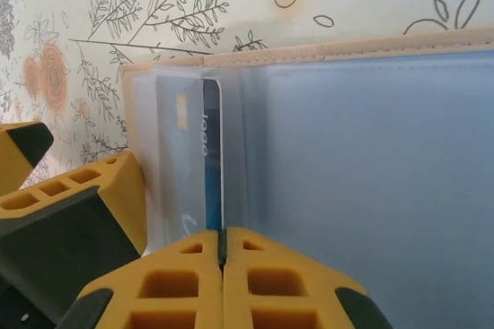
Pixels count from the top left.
pre-approach gripper alignment for the blue credit card @ (211, 126): Left 0.3 cm, up 2.2 cm.
the blue credit card @ (211, 126) depth from viewpoint: 10.8 cm.
